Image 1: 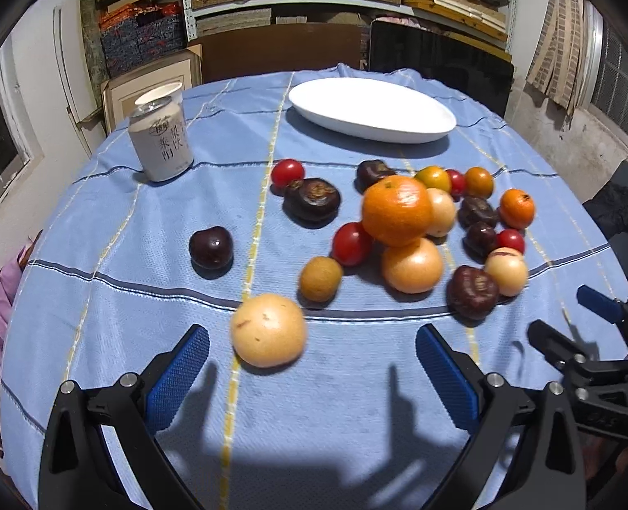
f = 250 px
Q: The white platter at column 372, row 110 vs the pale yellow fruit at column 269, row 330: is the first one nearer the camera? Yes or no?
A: no
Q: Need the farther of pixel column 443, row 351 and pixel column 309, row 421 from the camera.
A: pixel column 309, row 421
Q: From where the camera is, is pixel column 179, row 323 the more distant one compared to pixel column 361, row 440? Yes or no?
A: yes
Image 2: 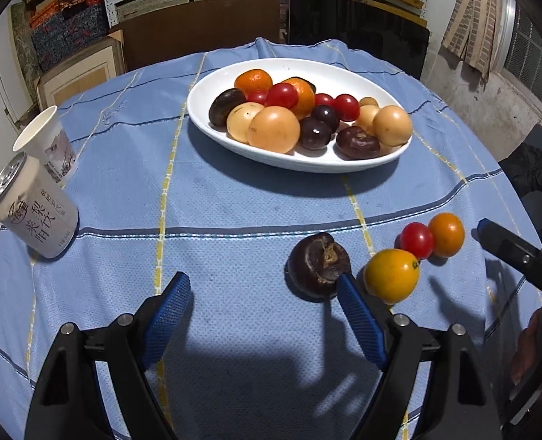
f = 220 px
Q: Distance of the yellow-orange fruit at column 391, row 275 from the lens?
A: about 11.7 centimeters
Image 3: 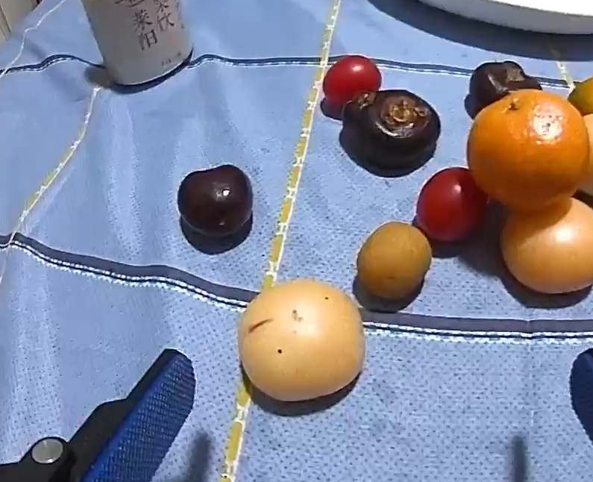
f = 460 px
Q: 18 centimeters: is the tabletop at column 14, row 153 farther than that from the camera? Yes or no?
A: yes
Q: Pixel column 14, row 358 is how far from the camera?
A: about 18.1 centimeters
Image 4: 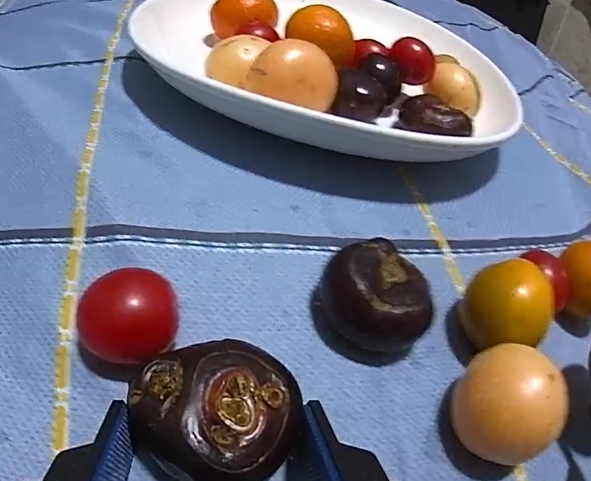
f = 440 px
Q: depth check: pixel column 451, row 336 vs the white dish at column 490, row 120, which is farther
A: the white dish at column 490, row 120
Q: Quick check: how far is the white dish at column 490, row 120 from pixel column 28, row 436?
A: about 29.3 centimeters
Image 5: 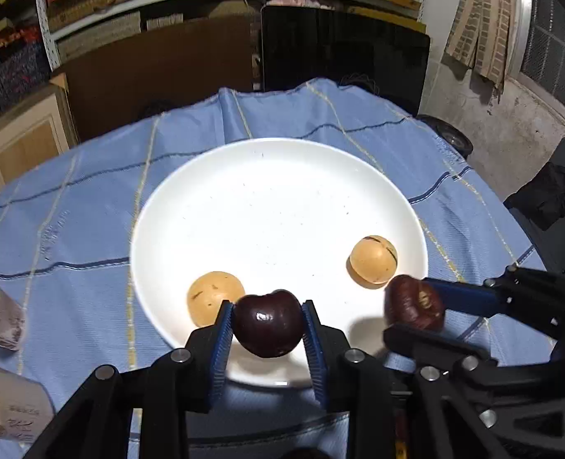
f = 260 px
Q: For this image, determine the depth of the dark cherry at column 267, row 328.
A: about 9.9 centimeters
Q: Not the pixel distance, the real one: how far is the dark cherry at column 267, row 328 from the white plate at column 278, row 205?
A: about 17.7 centimeters
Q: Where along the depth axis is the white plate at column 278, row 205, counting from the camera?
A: about 26.3 centimeters
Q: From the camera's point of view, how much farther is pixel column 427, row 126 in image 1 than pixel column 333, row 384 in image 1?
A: about 19.9 centimeters
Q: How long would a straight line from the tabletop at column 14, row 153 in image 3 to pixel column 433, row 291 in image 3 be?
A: about 28.4 centimeters
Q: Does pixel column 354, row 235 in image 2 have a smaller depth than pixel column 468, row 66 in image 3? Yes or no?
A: yes
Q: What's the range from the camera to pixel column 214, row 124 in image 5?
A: about 37.4 centimeters
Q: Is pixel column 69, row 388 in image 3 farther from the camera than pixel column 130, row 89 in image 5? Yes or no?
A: no
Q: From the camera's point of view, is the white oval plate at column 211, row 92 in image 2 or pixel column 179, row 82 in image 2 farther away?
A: pixel column 179, row 82 in image 2
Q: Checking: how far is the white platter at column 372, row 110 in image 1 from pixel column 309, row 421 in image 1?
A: about 42.6 centimeters
